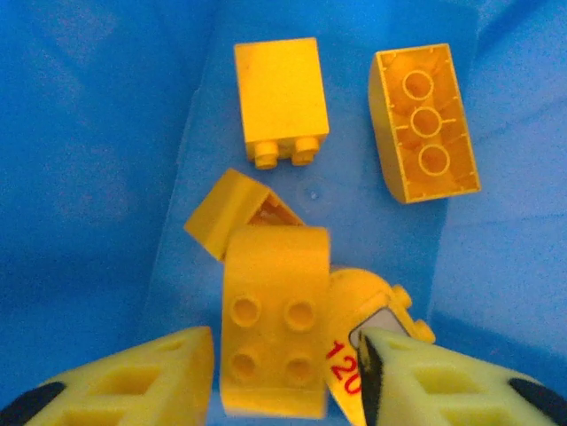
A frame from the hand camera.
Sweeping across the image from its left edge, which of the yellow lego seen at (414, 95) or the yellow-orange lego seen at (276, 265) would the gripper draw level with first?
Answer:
the yellow-orange lego
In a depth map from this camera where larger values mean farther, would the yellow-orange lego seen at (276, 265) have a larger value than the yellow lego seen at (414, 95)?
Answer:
no
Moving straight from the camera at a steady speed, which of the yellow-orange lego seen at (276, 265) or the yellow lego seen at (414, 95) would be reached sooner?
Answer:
the yellow-orange lego
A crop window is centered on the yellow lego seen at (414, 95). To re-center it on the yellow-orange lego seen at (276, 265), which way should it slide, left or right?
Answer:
left
